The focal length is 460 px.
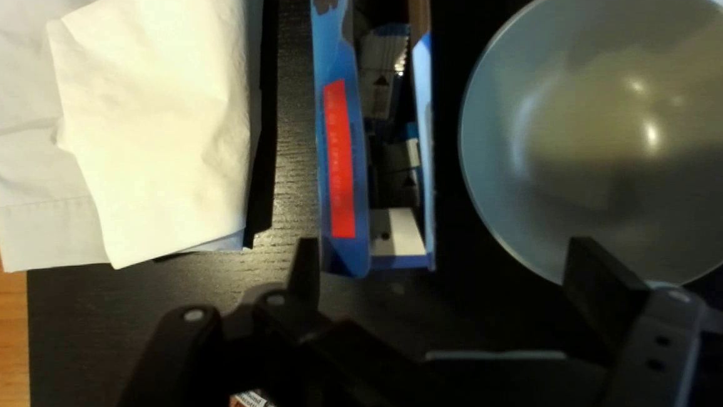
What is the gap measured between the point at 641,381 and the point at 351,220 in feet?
0.273

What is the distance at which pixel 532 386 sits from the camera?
0.087 meters

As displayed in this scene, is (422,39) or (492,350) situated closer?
(422,39)

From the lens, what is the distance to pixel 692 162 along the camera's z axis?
267mm

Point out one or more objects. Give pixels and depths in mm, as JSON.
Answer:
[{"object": "grey bowl", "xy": [611, 127], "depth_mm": 282}, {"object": "box", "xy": [348, 252], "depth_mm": 140}, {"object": "cream cloth", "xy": [161, 115], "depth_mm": 270}]

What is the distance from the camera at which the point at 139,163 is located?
272 mm

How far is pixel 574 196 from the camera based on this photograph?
28.2 cm

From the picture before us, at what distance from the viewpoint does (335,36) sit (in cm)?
14.2

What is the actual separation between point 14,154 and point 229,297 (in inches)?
6.31

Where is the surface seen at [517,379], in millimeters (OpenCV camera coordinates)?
(30, 34, 89)

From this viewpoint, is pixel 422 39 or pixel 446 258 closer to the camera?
pixel 422 39

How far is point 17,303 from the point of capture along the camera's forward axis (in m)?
0.978

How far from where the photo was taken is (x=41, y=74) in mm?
289

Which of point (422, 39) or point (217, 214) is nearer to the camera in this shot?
point (422, 39)

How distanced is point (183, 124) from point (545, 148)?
219 millimetres

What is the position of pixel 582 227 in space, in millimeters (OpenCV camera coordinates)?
(130, 14, 272)

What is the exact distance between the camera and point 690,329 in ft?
0.298

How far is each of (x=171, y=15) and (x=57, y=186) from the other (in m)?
0.126
